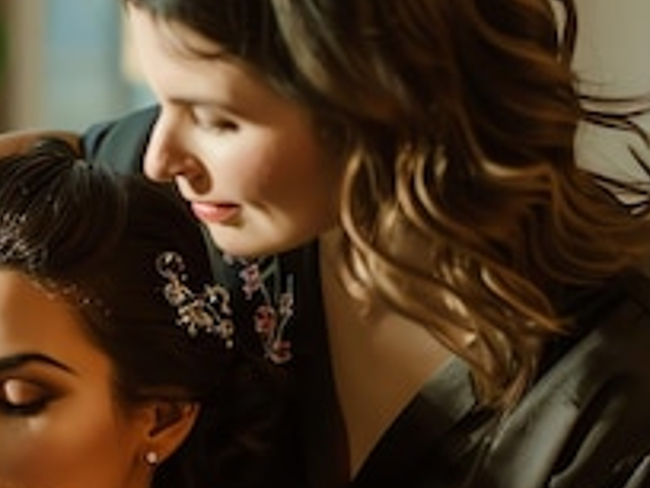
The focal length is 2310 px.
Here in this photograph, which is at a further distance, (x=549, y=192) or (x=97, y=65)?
(x=97, y=65)

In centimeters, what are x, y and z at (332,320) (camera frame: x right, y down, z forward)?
(1, 5, 157)

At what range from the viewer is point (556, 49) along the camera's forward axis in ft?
4.78

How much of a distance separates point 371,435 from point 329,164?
234mm

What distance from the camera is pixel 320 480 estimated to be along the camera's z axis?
59.1 inches

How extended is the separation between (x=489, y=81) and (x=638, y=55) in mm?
1629

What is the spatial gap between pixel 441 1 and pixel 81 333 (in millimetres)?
285

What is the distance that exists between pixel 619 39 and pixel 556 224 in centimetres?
169

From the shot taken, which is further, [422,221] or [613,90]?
[613,90]

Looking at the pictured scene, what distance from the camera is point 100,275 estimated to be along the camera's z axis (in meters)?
1.35

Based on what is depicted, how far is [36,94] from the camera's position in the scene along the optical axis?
109 inches

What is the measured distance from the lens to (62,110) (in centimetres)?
296

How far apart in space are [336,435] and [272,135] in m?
0.26

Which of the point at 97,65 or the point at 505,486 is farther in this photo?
the point at 97,65

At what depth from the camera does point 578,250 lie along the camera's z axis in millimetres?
1444

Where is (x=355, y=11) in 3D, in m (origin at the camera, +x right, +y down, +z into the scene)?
(0.02, -0.13, 1.32)

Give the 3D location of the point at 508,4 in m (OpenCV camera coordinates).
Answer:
(0.11, -0.14, 1.41)

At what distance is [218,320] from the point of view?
1.41m

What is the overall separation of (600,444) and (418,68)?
10.3 inches

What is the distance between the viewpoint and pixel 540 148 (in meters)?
1.43

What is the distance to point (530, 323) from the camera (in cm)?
142
